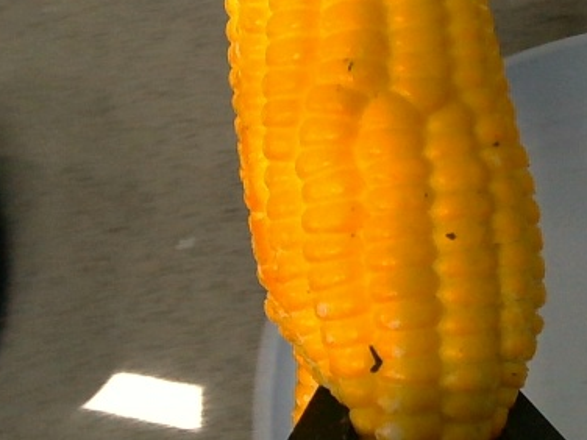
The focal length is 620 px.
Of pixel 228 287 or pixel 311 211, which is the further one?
pixel 228 287

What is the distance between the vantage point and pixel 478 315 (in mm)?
75

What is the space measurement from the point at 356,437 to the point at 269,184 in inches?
1.40

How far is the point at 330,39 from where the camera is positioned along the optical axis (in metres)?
0.083

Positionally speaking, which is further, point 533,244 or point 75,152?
point 75,152

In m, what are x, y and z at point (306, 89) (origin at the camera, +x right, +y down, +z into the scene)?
(0.002, -0.017, 0.084)

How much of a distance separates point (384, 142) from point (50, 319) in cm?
25.7

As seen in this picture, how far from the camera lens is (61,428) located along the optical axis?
0.285 metres

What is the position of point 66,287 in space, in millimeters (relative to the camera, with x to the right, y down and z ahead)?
(-104, 31, 294)

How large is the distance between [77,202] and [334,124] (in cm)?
24.1

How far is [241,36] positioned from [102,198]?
0.211 metres

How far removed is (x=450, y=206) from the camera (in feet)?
0.252

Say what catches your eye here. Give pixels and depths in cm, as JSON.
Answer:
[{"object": "corn", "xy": [384, 197], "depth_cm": 7.7}]

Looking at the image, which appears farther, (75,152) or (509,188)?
(75,152)

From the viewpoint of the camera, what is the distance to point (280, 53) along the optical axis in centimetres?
8.7

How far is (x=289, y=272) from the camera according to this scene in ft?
0.274

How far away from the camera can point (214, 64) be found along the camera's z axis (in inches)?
10.44

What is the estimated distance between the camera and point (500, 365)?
7.6 centimetres
